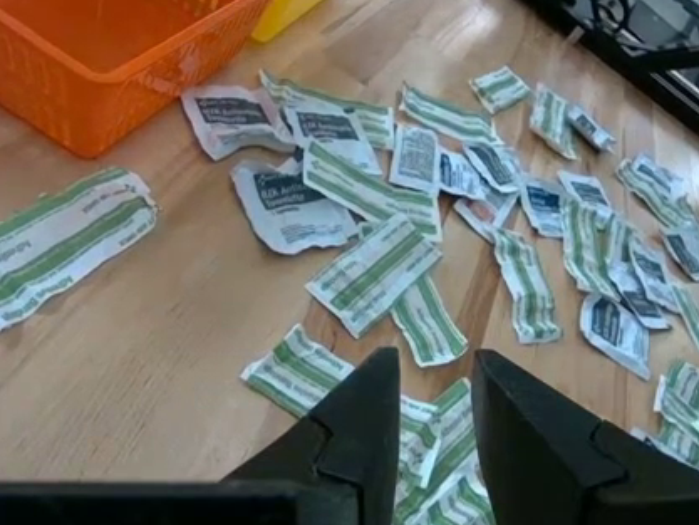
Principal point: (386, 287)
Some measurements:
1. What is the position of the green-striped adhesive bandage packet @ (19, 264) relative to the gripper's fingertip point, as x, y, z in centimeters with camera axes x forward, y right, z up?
(8.7, -14.4, 2.7)
